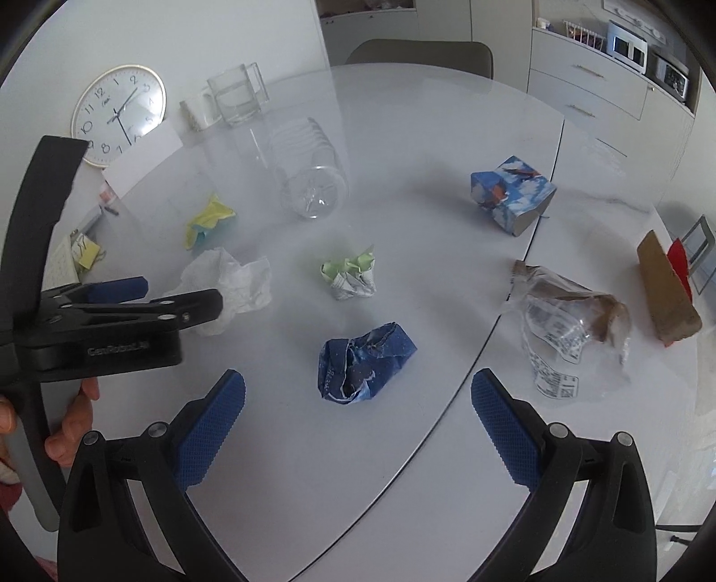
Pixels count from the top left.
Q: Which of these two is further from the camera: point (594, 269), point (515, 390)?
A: point (594, 269)
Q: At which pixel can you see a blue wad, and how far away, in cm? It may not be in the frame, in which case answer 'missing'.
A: (364, 362), 13.3 cm
